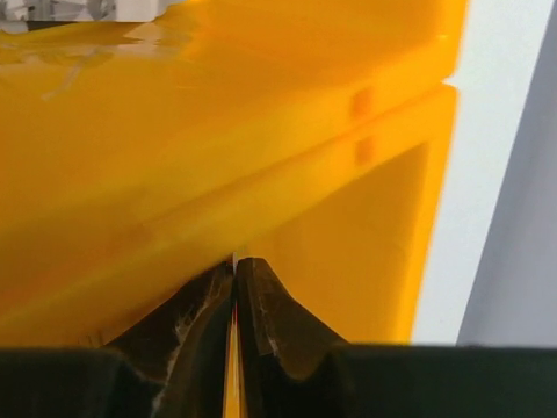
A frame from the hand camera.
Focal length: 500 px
Of the surface at (449, 239) and the surface at (433, 355), the one in front from the camera's view is the surface at (433, 355).
The additional distance from the camera to the surface at (368, 239), beyond the surface at (125, 311), is 6.3 centimetres.
Between the surface at (396, 380) and the surface at (272, 321), the one closer to the camera is the surface at (396, 380).
distance from the surface at (125, 311) to the surface at (449, 239) is roughly 32.8 centimetres
The distance from the camera to the surface at (222, 5) is 13.9 centimetres.
As the crow flies, the surface at (272, 321) to the surface at (368, 239) is 5.5 centimetres.
